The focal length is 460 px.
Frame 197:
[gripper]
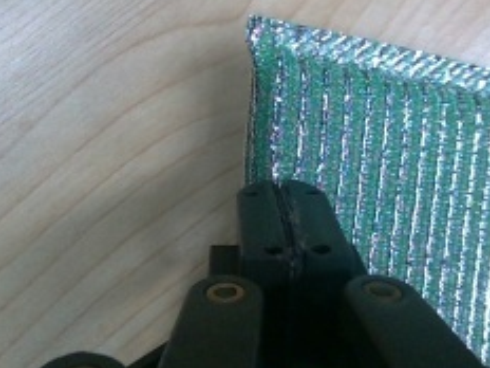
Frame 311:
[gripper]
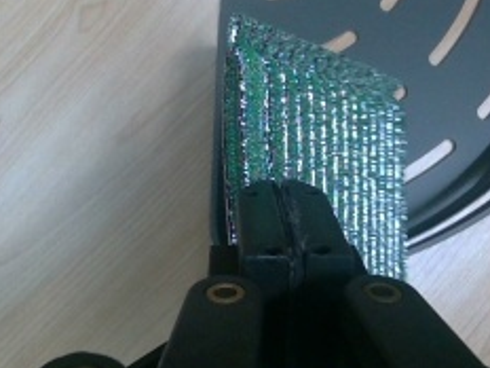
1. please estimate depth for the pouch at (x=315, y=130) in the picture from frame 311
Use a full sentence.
The scene depth at the pouch at (x=315, y=130) in the picture from frame 311 is 0.144 m.
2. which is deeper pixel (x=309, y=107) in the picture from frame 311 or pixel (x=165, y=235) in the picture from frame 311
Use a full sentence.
Between pixel (x=165, y=235) in the picture from frame 311 and pixel (x=309, y=107) in the picture from frame 311, the one that lies farther from the camera is pixel (x=165, y=235) in the picture from frame 311.
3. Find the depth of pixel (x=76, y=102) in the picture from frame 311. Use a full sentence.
Pixel (x=76, y=102) in the picture from frame 311 appears at a camera distance of 0.242 m.
